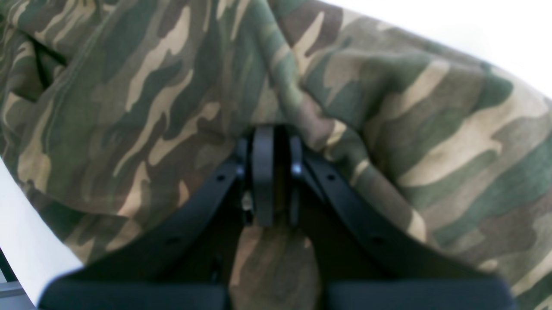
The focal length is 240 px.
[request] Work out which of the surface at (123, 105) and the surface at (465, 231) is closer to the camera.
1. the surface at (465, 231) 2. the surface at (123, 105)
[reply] 1.
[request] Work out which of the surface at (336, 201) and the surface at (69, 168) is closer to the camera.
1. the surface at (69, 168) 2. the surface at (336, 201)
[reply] 2.
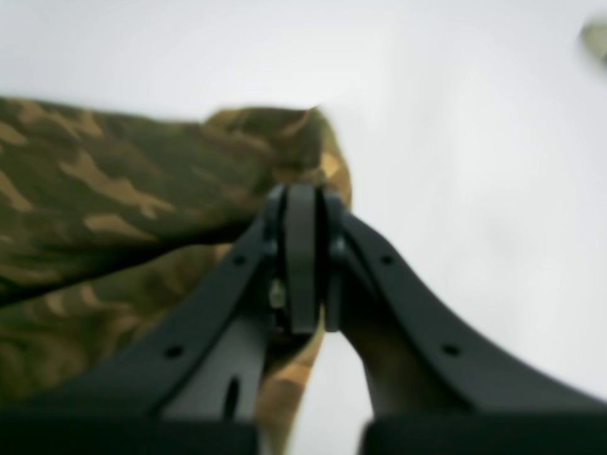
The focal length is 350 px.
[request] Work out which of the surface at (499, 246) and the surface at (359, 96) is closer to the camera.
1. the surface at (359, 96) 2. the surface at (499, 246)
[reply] 2.
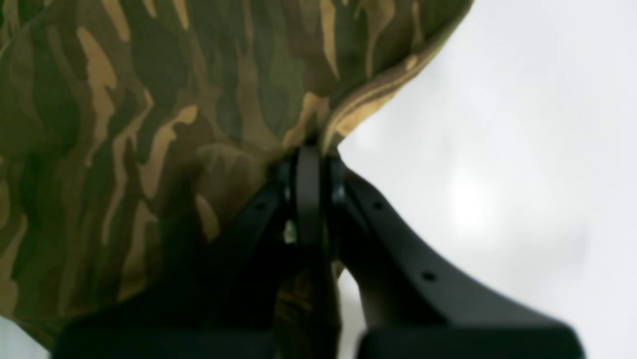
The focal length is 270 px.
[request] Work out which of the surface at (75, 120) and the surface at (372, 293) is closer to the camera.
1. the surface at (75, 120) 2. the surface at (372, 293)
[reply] 2.
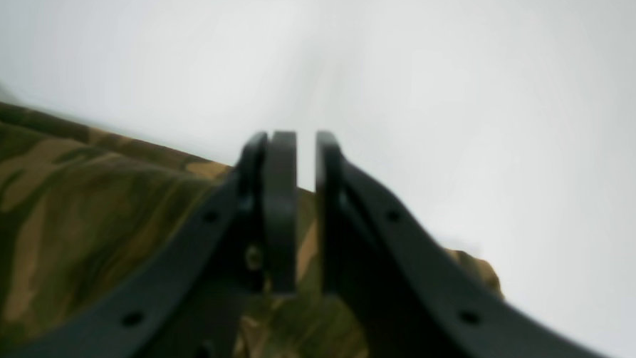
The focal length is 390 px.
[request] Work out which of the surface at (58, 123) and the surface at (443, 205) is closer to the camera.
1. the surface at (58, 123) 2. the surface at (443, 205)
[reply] 1.
